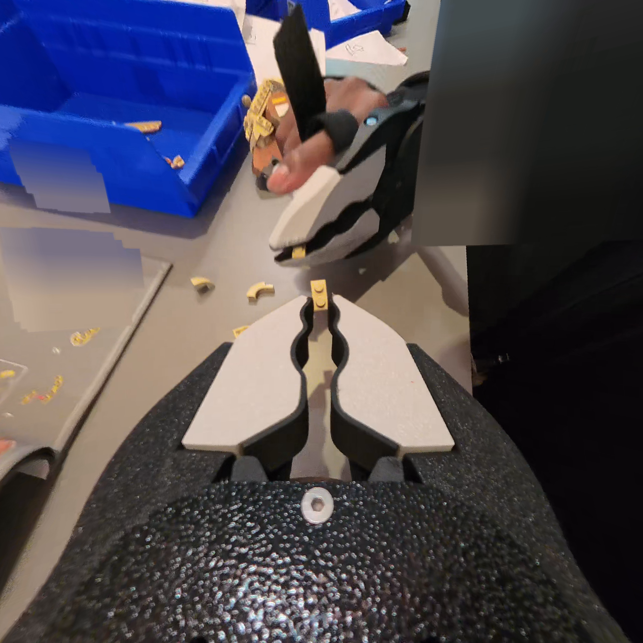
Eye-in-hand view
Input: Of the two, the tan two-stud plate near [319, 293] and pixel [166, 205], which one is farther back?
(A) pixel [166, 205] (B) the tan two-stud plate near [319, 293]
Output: (A) pixel [166, 205]
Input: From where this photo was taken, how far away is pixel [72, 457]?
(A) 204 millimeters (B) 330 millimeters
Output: (A) 204 millimeters
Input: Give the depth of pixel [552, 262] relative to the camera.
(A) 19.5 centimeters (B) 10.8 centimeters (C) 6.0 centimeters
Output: (A) 19.5 centimeters
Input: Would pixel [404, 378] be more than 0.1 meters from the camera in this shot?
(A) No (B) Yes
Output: (A) No
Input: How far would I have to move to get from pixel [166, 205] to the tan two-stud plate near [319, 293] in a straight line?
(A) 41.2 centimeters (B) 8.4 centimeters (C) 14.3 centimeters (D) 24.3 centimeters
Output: (D) 24.3 centimeters
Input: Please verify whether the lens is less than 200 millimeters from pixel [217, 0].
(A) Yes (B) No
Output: (B) No
